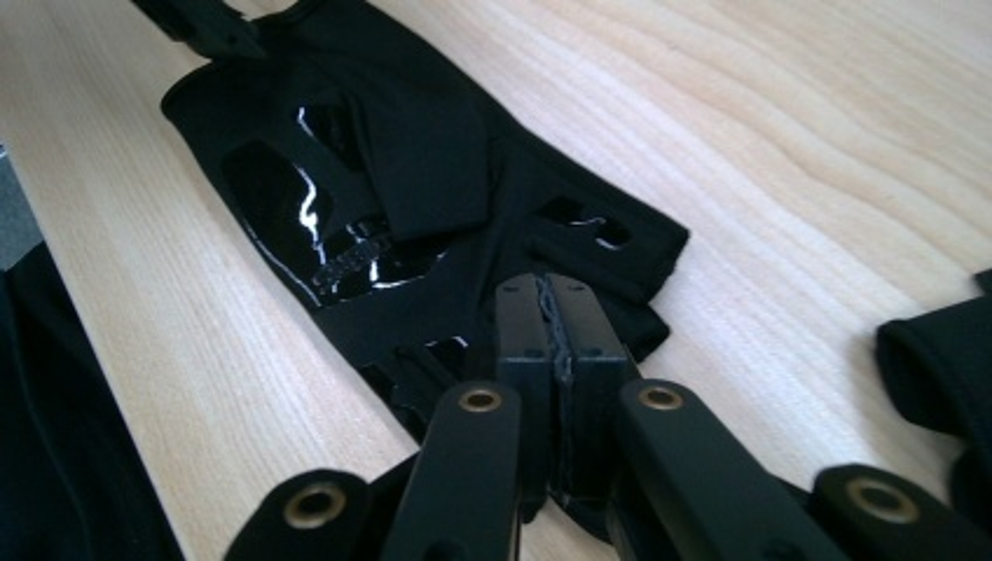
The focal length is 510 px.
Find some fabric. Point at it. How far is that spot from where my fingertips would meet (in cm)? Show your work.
Where the fingertips would meet: at (535, 319), depth: about 11.2 cm
Fabric: at (401, 199), depth: about 15.9 cm
Forward = object depth - fingertip depth = 15.9 - 11.2 = 4.7 cm
Right of the fingertips: about -3.8 cm
Down from the fingertips: about -3.4 cm
Distance = sqrt(forward^2 + right^2 + down^2) = sqrt(4.7^2 + (-3.8)^2 + (-3.4)^2) = 6.9 cm
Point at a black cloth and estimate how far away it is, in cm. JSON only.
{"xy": [80, 510], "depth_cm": 18.0}
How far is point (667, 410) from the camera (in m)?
0.068
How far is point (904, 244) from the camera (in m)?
0.157
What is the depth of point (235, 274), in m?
0.176
